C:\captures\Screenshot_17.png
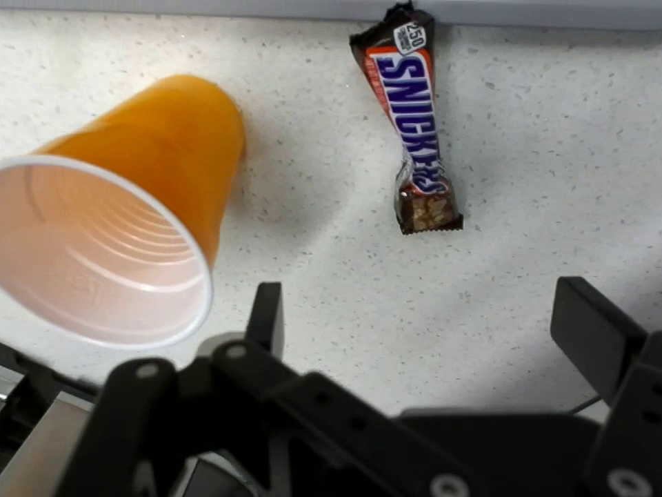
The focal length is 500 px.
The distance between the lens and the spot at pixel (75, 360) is 42.7 centimetres.
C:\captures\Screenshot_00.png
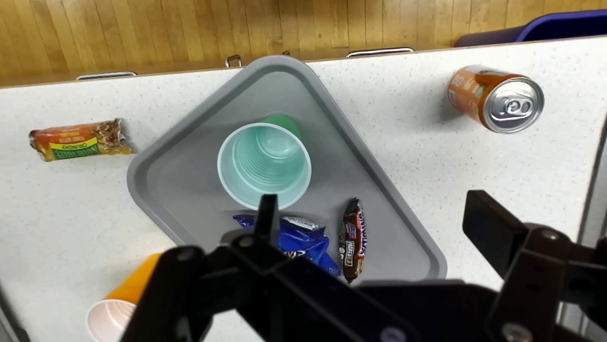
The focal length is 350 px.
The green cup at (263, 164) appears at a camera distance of 43.1 centimetres.
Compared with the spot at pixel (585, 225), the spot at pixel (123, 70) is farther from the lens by 81.6 centimetres.
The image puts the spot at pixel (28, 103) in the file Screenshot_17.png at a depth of 27.7 centimetres.
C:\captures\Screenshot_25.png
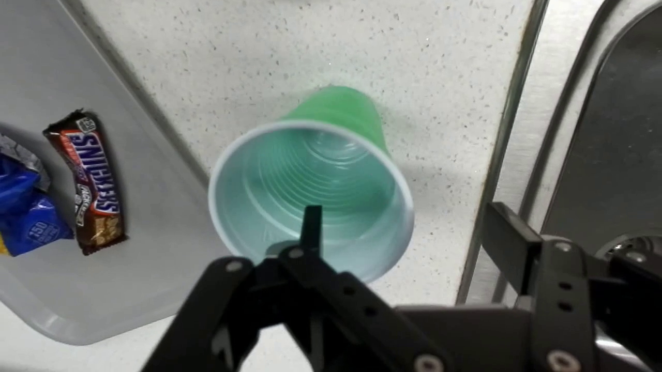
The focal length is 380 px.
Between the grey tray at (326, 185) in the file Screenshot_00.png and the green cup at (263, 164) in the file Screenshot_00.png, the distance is 9.5 centimetres.
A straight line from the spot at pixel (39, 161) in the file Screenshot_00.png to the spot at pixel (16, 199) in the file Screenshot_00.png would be 8.1 centimetres long.
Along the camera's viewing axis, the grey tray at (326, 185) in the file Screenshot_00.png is 47.2 centimetres out.
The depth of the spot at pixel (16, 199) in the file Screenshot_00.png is 50.9 centimetres.
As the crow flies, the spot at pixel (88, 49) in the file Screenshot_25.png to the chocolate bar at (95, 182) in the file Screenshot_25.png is 10.3 centimetres.
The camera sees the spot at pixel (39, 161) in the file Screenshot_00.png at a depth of 48.5 centimetres.
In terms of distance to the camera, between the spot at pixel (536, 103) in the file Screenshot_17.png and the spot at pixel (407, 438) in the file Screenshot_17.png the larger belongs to the spot at pixel (536, 103) in the file Screenshot_17.png.
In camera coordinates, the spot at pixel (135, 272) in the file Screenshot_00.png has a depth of 48.4 centimetres.
